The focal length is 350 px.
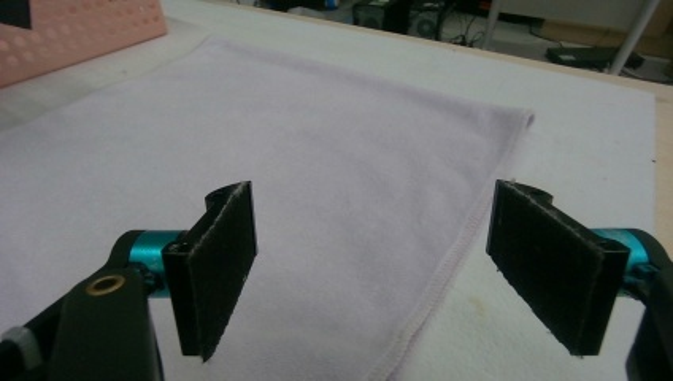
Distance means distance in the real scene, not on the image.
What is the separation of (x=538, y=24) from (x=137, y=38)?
2418mm

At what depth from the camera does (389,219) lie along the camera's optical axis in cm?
21.0

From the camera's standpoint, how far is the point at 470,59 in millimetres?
386

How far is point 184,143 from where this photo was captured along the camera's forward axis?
0.905 ft

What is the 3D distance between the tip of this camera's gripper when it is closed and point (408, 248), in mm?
90

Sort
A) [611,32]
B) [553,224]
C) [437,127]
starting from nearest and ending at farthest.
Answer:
[553,224], [437,127], [611,32]

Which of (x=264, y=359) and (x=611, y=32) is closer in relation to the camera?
(x=264, y=359)

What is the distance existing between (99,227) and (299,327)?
144 mm

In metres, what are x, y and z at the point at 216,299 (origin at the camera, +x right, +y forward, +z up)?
(-0.026, 0.076, -0.024)

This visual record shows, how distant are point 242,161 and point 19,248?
0.459 feet

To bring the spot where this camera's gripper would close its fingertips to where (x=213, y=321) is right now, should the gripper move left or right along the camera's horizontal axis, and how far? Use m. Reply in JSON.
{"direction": "left", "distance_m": 0.036}

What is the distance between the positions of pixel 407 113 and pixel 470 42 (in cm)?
199.9

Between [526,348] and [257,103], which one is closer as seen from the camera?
[526,348]

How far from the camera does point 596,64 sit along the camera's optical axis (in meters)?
1.77

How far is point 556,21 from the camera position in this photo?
2.01 m

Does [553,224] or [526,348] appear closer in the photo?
[553,224]

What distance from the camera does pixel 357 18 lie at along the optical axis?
59.27 inches

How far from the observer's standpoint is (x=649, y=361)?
0.199ft

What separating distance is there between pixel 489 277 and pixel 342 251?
79mm

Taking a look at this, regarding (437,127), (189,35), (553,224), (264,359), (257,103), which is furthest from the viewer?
(189,35)

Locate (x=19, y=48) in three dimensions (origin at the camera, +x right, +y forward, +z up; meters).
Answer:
(-0.326, 0.355, 0.148)

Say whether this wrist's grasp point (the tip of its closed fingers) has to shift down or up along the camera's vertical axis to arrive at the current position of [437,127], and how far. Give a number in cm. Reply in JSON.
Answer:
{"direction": "up", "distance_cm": 6.1}

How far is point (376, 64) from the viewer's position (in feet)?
1.26

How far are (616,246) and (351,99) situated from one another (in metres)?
0.28

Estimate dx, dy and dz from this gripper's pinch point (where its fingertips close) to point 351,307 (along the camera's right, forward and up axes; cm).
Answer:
(-0.1, 5.6, -4.8)

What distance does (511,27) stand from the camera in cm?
229.9

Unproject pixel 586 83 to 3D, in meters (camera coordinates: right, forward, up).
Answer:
(0.250, 0.340, 0.108)
